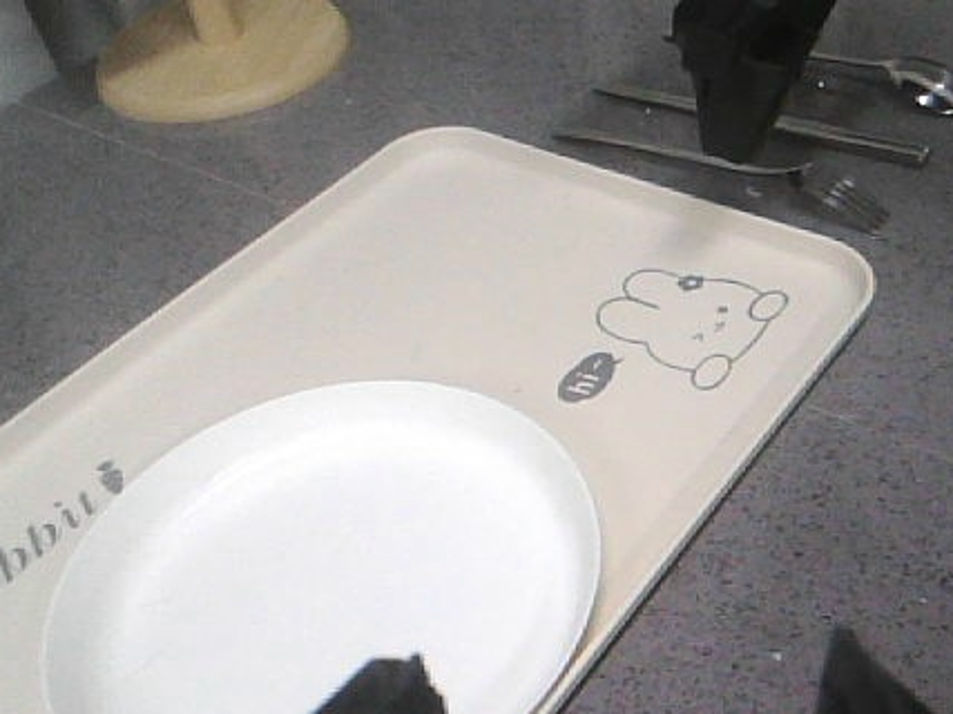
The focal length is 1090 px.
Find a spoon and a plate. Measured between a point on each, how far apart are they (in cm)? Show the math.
Spoon: at (934, 88), depth ≈ 56.5 cm
Plate: at (340, 525), depth ≈ 40.0 cm
Gap in the image plane ≈ 34.1 cm
Depth gap = 56.5 − 40.0 = 16.5 cm
Straight-line distance = √(gap in the image plane² + depth gap²) = √(34.1² + 16.5²) = 37.9 cm
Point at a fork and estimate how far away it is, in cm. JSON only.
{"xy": [840, 195], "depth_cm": 51.7}
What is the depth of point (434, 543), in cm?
39.0
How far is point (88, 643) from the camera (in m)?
0.363
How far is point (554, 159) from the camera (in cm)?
54.0
